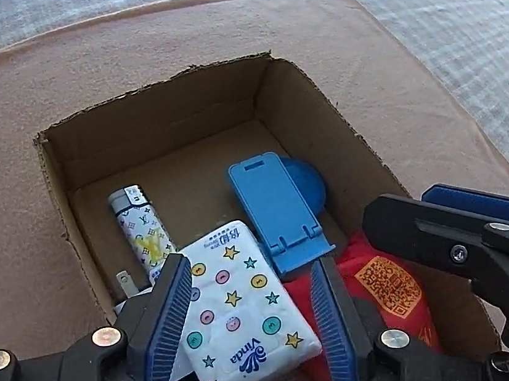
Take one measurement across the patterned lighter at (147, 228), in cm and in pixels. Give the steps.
Actual span ≈ 2.3 cm
Edges: (127, 240), (161, 222)
Apparent span = √((161 − 127)² + (240 − 222)²) = 38 px
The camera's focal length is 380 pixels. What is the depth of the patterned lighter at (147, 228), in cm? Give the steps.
Distance from the camera = focal length × actual span / apparent span = 380 × 2.3 / 38 = 23.0 cm
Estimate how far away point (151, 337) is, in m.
0.077
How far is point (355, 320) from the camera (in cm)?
8.3
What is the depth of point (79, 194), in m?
0.224
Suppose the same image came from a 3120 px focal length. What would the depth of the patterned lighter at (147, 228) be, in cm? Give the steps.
Distance from the camera = focal length × actual span / apparent span = 3120 × 2.3 / 38 = 188.8 cm
